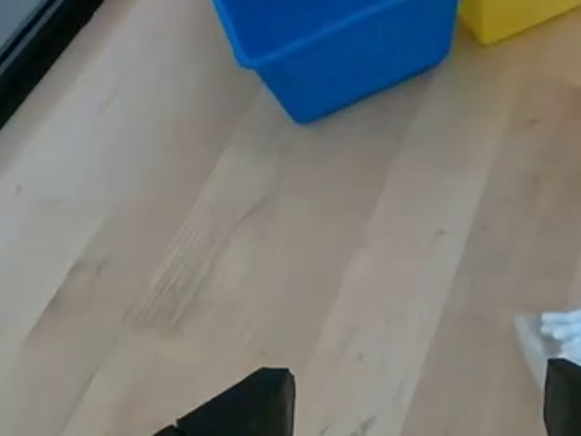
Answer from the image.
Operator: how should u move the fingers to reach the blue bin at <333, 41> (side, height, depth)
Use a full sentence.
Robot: The displacement from the fingertips to the blue bin at <333, 41> in the end-effector frame is 26 mm to the left, 77 mm up and 163 mm forward.
